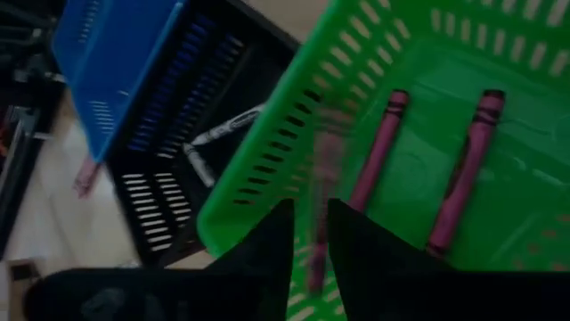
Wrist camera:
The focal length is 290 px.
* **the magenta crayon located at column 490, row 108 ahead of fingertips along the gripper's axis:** 2cm
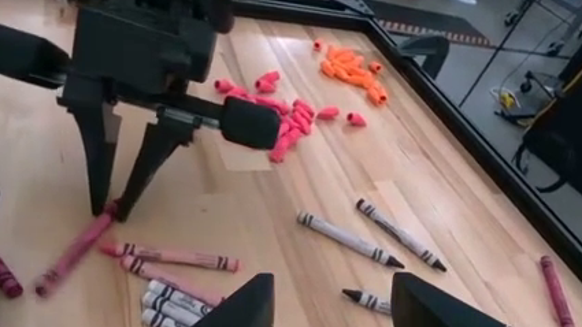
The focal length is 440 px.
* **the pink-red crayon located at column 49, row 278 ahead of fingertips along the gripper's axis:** 13cm
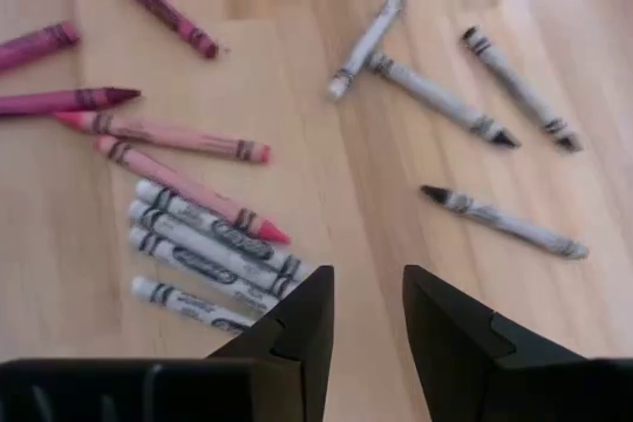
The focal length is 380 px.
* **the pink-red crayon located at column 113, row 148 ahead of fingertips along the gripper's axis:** 6cm
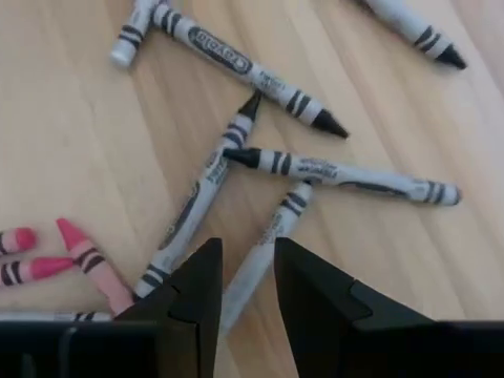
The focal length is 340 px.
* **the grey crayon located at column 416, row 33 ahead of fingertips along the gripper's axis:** 6cm
